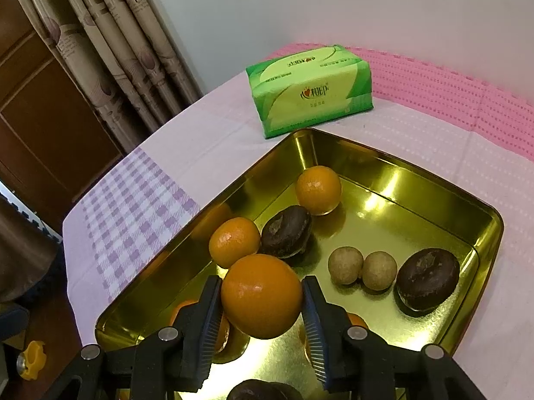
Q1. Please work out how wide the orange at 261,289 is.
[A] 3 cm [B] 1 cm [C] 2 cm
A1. A

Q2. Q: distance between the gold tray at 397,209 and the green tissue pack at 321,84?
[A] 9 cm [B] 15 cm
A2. B

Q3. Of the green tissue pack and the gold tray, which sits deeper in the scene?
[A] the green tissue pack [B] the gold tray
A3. A

